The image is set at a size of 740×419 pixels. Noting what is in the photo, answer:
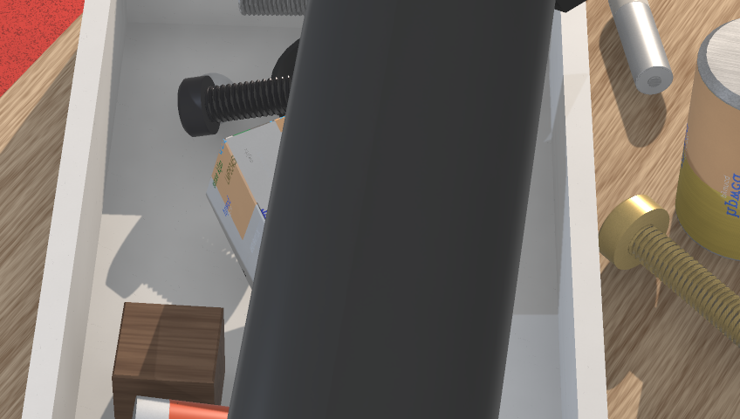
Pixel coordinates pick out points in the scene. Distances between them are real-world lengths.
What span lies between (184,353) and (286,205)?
62.1 cm

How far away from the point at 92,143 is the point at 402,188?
0.71 m

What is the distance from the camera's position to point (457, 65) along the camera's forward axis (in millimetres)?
607

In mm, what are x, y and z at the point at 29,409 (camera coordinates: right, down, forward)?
(-151, 89, 1157)

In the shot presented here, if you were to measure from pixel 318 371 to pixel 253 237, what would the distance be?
687 mm

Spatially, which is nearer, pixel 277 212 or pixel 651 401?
pixel 277 212

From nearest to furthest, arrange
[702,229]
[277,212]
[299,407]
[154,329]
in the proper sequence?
[299,407], [277,212], [154,329], [702,229]

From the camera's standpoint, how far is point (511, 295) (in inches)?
23.83

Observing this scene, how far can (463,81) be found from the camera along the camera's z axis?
0.61m

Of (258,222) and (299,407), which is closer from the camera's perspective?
(299,407)

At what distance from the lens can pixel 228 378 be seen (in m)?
1.27

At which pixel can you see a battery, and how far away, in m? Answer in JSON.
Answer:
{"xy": [641, 45], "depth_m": 1.418}

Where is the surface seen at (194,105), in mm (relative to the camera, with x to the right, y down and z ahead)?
(-90, -54, 1339)

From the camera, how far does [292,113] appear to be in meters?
0.62

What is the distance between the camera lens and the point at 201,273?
4.315 ft

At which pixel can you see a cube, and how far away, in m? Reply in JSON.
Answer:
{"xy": [168, 355], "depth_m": 1.213}

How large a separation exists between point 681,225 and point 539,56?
2.379 feet

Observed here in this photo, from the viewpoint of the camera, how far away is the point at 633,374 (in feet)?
4.20

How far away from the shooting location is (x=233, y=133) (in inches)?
54.61
